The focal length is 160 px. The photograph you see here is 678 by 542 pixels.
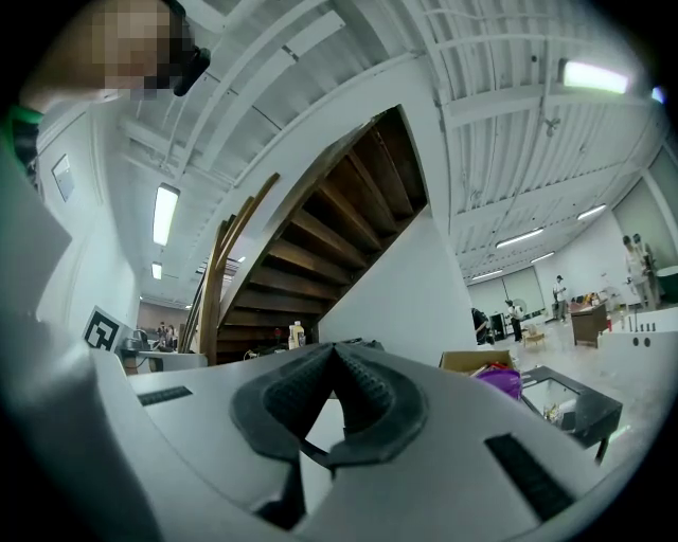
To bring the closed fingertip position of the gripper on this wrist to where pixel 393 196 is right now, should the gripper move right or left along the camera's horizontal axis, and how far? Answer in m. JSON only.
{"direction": "right", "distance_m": 0.564}

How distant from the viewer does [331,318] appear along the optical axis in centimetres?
203.4

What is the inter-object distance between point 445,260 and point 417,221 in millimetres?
561

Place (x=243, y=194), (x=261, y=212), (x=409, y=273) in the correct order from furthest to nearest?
(x=409, y=273) > (x=261, y=212) > (x=243, y=194)

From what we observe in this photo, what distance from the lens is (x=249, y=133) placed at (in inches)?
37.36

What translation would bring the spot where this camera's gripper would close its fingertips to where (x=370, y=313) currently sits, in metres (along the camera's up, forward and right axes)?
(-0.494, 1.681, 0.394)

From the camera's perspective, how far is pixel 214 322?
3.910 ft

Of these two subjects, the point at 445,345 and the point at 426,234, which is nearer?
the point at 445,345

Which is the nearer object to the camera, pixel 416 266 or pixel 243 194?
pixel 243 194

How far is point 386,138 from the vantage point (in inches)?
40.30

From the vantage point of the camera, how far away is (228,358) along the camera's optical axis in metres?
1.507

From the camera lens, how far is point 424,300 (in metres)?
1.533

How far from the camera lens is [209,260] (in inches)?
54.02

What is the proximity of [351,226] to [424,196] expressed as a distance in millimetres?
1070

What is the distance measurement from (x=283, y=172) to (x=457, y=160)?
65.97 inches

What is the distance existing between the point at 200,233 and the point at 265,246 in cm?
181.0

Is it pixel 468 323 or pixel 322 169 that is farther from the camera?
pixel 468 323

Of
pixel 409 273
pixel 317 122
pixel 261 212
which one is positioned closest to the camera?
pixel 317 122

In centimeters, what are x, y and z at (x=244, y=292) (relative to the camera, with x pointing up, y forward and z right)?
(-22.5, 126.0, -80.0)

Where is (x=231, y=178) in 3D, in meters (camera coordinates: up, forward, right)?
(0.874, 1.291, -1.040)

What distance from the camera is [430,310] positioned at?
147.6cm

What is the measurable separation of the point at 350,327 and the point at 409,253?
3.682ft

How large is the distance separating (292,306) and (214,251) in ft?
3.265

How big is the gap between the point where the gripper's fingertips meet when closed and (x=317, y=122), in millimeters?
1156

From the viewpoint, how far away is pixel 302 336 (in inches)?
34.87

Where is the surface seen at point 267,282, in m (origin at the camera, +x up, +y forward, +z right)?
(-0.126, 1.245, -0.568)

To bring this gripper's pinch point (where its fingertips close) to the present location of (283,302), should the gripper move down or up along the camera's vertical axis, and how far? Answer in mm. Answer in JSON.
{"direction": "down", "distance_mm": 316}
